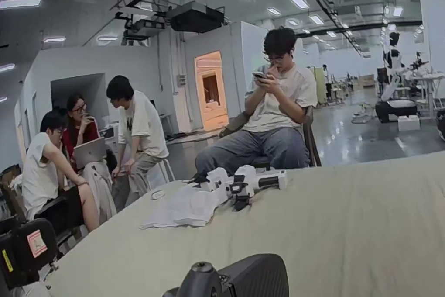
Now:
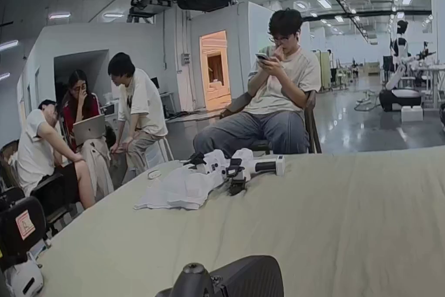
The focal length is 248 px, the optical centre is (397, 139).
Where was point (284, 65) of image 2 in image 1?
[280, 82]
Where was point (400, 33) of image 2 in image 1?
[393, 45]
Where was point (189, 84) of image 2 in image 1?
[186, 105]
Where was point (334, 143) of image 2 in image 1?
[333, 157]
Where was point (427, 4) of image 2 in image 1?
[417, 15]
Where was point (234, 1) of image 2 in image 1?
[226, 21]
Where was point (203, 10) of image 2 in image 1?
[197, 31]
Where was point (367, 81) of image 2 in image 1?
[362, 93]
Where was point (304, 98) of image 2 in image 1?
[302, 114]
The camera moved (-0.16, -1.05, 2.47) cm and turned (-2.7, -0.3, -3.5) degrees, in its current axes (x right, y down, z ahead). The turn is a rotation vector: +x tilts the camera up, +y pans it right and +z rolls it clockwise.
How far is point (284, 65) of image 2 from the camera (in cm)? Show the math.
In image 1: (280, 82)
Lens distortion: too large to triangulate
Depth ≈ 142.7 cm
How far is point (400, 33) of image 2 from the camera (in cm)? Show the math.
In image 1: (393, 45)
Lens distortion: too large to triangulate
Depth ≈ 394.6 cm
